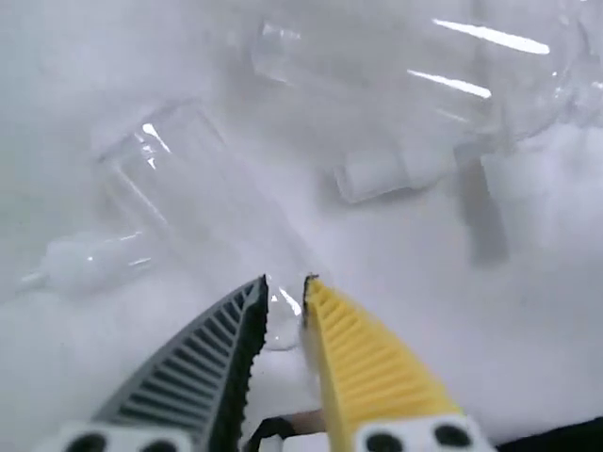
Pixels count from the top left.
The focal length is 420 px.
> How far is pixel column 481, row 344 from where the picture was taken? No need to be exact.
roughly 19 cm
> How far is pixel column 40, row 33 from where the picture was taken? No need to be exact.
roughly 16 cm
> How far is pixel column 171, row 268 from where the picture was taken? No need to be exact.
roughly 19 cm
> How far is pixel column 61, row 212 from where the picture was taken? No need to be exact.
roughly 18 cm
> How far is pixel column 232, row 113 from where the picture was taken? No need to be exact.
roughly 17 cm
> How far is pixel column 134, row 148 from where the picture was taken? No need to be exact.
roughly 17 cm
